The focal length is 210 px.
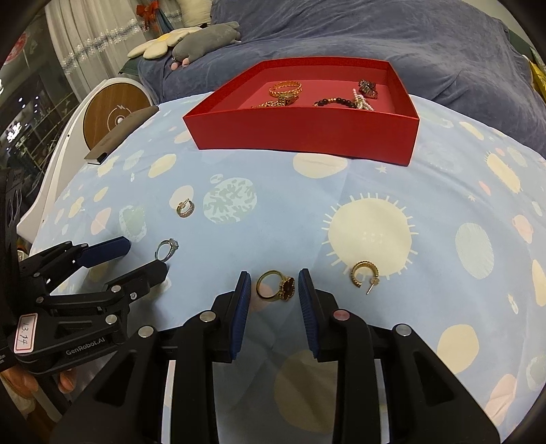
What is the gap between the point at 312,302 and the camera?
0.089 meters

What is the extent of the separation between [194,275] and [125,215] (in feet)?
0.453

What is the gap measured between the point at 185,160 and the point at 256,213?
0.136m

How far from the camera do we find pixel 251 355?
0.341 feet

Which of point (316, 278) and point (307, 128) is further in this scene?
point (307, 128)

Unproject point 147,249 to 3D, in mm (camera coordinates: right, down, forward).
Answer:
(-114, 25, 166)

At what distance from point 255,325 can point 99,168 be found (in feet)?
1.469

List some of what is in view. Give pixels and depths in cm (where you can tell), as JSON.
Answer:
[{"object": "dark bead bracelet", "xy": [336, 101]}, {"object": "gold bangle", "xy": [285, 89]}, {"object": "dark clover", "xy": [276, 286], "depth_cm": 12.7}, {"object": "red tray", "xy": [307, 128], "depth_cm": 17.1}, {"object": "gold hoop earring", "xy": [364, 275]}]

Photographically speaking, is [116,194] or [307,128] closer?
[307,128]

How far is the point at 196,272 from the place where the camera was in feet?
0.471

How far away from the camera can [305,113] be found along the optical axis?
0.159 meters

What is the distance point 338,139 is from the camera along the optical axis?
0.169 m

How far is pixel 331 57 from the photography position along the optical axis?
27.3 cm

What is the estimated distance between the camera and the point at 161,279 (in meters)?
0.140

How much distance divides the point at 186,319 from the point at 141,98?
4.160ft

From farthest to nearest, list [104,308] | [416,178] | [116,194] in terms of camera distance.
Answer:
[116,194] → [416,178] → [104,308]

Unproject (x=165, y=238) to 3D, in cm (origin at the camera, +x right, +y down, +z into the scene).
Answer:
(-9.5, 1.5, 16.9)

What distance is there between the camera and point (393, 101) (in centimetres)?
22.6
